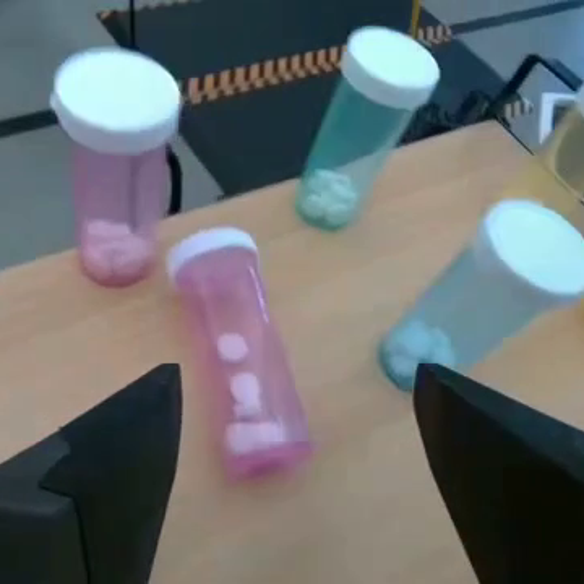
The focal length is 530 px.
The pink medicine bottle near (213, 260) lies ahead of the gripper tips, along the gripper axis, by 0.05 m.
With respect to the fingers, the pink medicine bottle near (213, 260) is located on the left.
